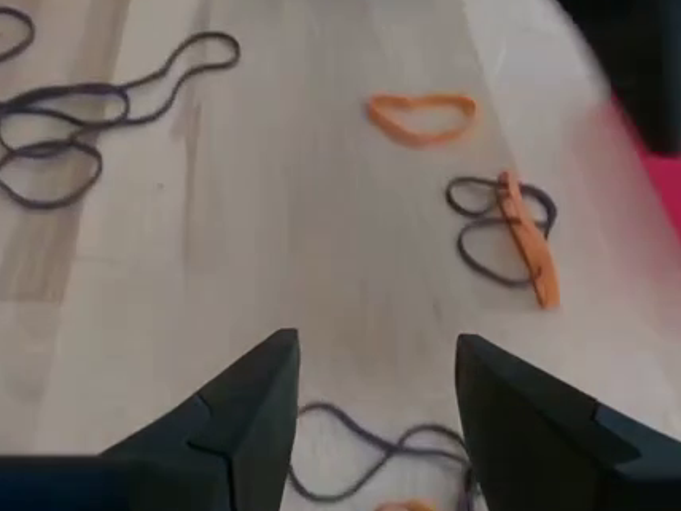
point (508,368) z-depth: 8.7 cm
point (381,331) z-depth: 23.1 cm
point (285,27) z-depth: 33.1 cm
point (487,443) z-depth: 8.8 cm
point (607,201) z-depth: 31.6 cm
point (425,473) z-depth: 20.2 cm
